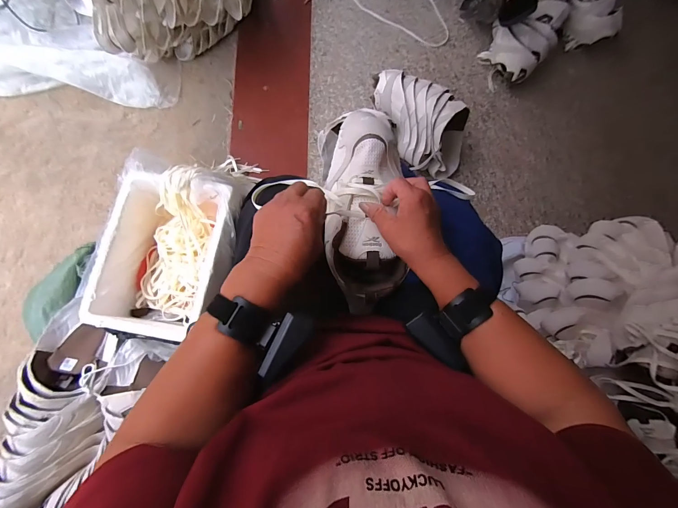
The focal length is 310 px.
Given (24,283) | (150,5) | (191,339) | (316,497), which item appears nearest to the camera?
(316,497)

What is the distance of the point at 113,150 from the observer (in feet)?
2.93

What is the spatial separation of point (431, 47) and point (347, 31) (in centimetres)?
26.9

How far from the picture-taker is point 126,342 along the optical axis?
2.451ft

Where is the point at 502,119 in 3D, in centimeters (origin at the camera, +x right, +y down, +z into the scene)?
(52.1, -42.8, 100.2)

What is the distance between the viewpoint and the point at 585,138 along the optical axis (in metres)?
1.01

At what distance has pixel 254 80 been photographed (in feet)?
2.96

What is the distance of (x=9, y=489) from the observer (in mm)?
636

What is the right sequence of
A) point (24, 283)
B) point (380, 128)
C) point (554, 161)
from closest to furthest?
point (380, 128) → point (24, 283) → point (554, 161)

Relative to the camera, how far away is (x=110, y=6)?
71.0 centimetres

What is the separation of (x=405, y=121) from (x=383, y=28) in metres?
0.40

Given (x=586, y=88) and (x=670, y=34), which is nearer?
(x=586, y=88)

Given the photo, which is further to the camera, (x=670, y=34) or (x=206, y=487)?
(x=670, y=34)

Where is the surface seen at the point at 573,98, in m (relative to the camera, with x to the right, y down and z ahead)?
(0.772, -0.512, 1.038)

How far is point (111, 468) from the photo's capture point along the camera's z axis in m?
0.23

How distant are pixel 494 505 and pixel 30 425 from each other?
0.89m

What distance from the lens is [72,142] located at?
0.89m

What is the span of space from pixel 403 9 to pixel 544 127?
58.8 centimetres

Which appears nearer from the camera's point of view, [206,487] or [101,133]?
[206,487]

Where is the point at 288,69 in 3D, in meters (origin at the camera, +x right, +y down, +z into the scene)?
(-0.146, -0.540, 0.929)

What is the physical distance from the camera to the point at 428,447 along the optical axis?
0.22 metres

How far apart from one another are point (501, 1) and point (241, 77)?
2.468ft

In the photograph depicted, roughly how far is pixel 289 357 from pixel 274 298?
0.06m
